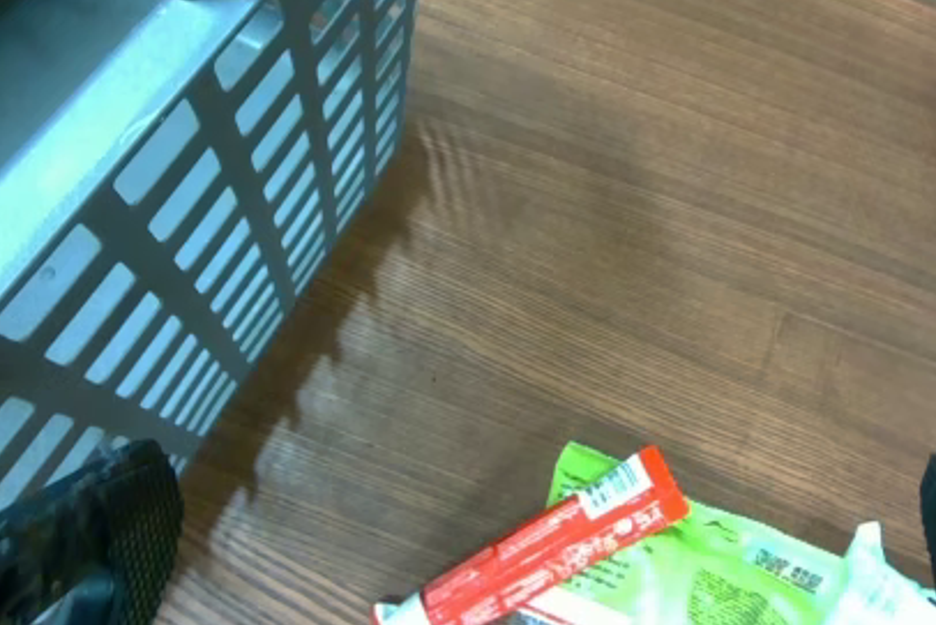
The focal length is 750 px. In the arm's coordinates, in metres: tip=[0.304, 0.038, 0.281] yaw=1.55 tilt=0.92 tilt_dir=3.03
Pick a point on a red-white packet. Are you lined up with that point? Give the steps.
Red-white packet: at (628, 506)
Going straight down, the gripper lands at: (474, 556)
Gap right in the picture ≈ 0.068 m
Gap up in the picture ≈ 0.020 m
Picture right, in the arm's axes = (cos(yaw), sin(yaw)) = (cos(1.55), sin(1.55)) = (0.021, 1.000)
Picture up, in the arm's axes = (-sin(yaw), cos(yaw)) = (-1.000, 0.021)
Move = gap right · picture right + gap up · picture up = 0.068 · (0.021, 1.000) + 0.020 · (-1.000, 0.021) = (-0.019, 0.068) m
New position = tip + move = (0.304, 0.038) + (-0.019, 0.068) = (0.285, 0.106) m
Distance to move = √((-0.019)² + 0.068²) = 0.071 m
Lined up (within 0.02 m)? 0.071 ≥ 0.02, so no
